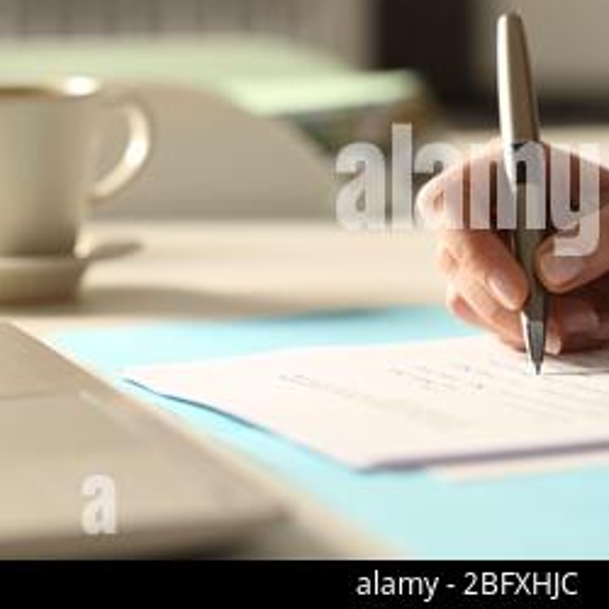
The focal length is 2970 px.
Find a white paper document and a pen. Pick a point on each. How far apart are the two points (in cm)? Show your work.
White paper document: at (595, 381), depth ≈ 106.4 cm
Pen: at (522, 174), depth ≈ 112.2 cm
Offset across the image ≈ 7.9 cm
Depth offset = 112.2 - 106.4 = 5.8 cm
Straight-line distance = √(offset across the image² + depth offset²) = √(7.9² + 5.8²) = 9.8 cm
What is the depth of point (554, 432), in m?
0.980
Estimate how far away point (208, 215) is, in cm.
153.2
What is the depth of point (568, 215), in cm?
114.9
